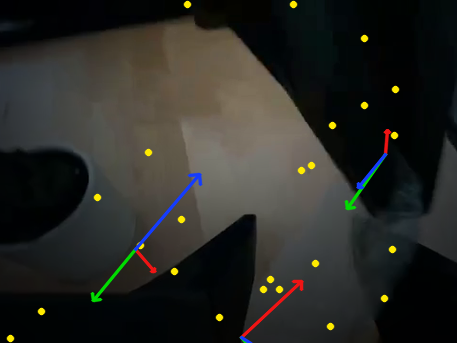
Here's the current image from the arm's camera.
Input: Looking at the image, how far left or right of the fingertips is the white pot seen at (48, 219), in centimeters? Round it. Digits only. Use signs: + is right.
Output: -14
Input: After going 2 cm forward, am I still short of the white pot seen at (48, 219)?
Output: yes
